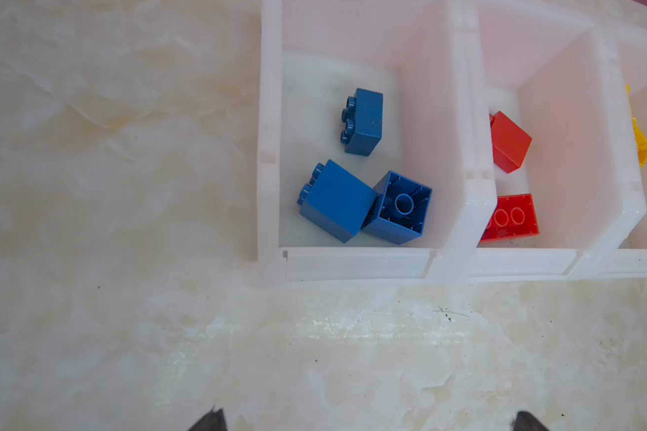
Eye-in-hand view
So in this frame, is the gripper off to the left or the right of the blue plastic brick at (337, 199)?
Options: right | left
right
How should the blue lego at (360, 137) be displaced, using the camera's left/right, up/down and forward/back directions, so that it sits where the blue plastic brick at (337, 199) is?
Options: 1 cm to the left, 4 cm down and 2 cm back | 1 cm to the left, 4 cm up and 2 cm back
1 cm to the left, 4 cm down and 2 cm back
